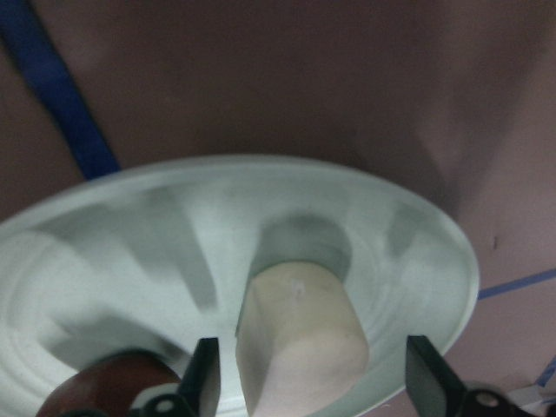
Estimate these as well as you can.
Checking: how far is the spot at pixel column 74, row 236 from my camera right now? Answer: 11.6 cm
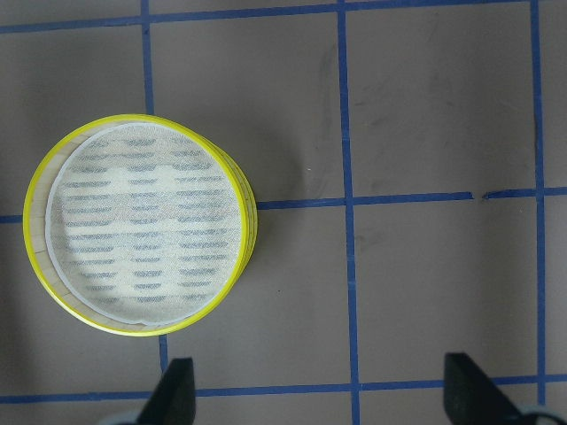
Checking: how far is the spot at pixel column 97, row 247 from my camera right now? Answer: 43.2 cm
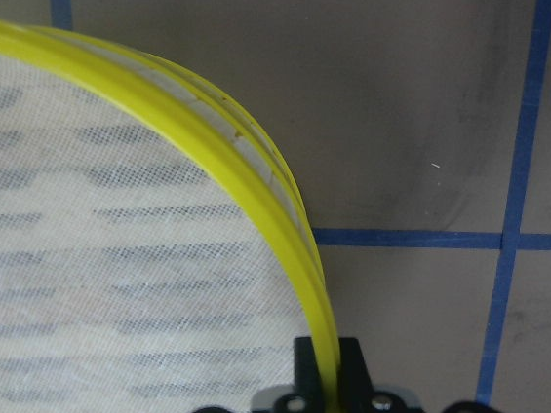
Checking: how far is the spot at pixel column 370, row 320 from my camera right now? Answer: 26.6 cm
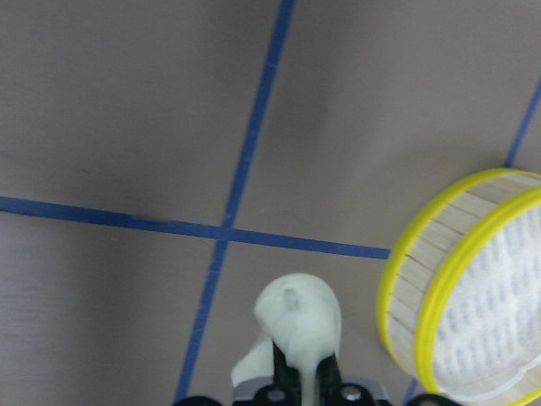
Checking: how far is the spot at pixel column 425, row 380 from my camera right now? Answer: 33.7 cm
